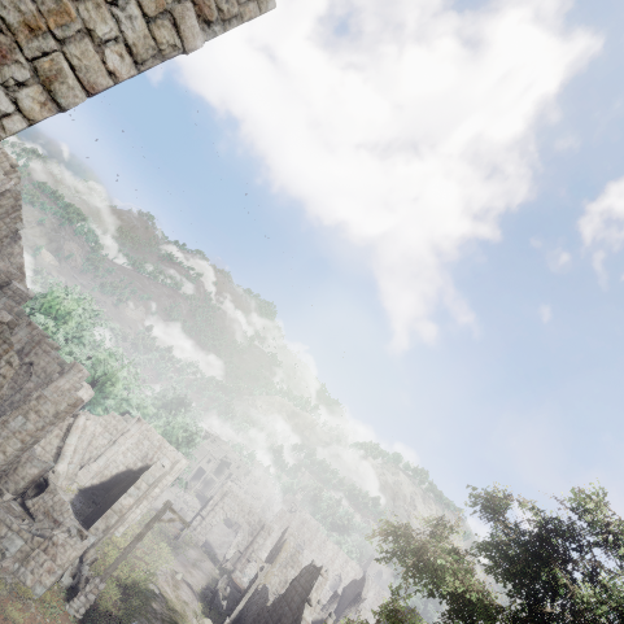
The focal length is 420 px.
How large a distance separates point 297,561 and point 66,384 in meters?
25.7

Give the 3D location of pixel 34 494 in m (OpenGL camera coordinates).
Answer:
(-14.15, -9.29, -23.89)

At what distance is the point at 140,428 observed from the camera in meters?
37.4

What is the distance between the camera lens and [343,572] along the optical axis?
251 ft

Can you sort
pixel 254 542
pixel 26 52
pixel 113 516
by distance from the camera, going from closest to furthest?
pixel 26 52, pixel 113 516, pixel 254 542

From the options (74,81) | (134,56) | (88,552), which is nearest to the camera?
(74,81)

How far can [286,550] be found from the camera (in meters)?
40.0

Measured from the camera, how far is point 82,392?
122 feet

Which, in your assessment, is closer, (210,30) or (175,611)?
(210,30)

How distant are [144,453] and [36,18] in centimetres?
3770

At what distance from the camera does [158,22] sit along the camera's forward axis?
15.6ft

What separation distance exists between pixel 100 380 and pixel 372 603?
63.8 m

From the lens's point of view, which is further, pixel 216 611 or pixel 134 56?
pixel 216 611

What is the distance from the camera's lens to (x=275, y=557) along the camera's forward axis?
1563 inches

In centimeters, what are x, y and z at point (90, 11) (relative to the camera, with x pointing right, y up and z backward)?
(-226, 313, -428)

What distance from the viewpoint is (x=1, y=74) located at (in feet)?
13.4

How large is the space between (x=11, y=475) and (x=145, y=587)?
10.0 m

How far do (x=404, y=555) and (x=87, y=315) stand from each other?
47.3 metres

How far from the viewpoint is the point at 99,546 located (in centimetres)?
2648

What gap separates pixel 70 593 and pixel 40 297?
109 ft

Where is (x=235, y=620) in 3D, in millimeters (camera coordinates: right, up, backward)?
(-5489, -23249, -34337)

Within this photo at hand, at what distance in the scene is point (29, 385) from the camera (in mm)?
32488

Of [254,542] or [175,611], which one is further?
[254,542]
